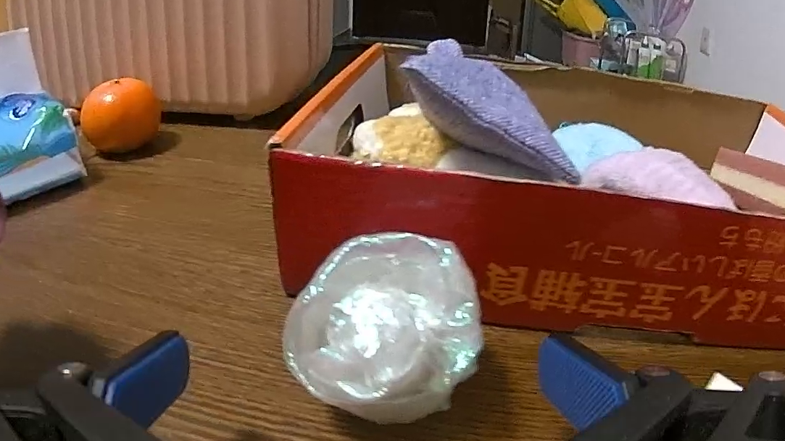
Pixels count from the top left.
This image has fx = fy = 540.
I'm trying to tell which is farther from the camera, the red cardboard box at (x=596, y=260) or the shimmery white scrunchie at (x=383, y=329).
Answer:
The red cardboard box is further.
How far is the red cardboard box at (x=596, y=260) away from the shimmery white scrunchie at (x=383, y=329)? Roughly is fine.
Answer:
About 10 cm apart.
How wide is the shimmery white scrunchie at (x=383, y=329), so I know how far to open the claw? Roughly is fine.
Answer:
Best guess: 6 cm.
